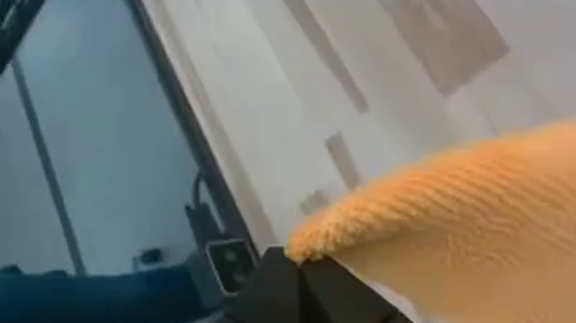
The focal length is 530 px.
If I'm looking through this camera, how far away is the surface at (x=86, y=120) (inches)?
82.3 in.

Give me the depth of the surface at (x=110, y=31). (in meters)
2.005 m.

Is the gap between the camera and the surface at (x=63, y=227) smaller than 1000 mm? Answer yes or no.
No.

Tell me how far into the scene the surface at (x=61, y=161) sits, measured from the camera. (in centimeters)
219.1 cm.

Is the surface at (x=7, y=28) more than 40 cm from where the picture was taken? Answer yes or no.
Yes.

